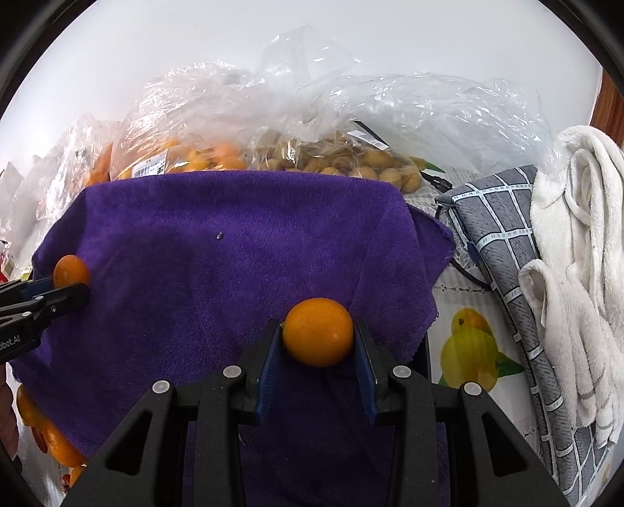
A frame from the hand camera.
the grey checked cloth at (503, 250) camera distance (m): 0.134
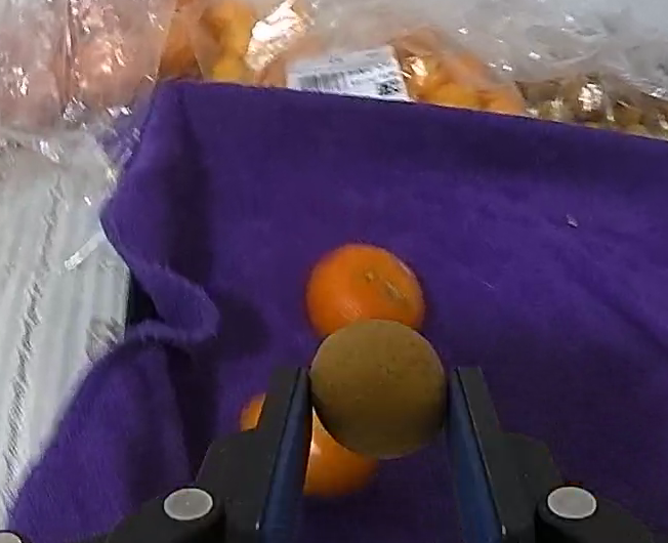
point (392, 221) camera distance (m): 0.277
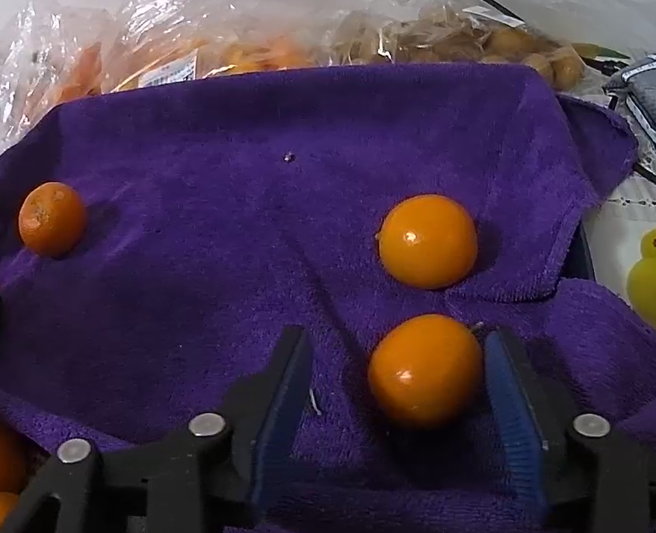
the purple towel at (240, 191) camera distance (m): 0.223
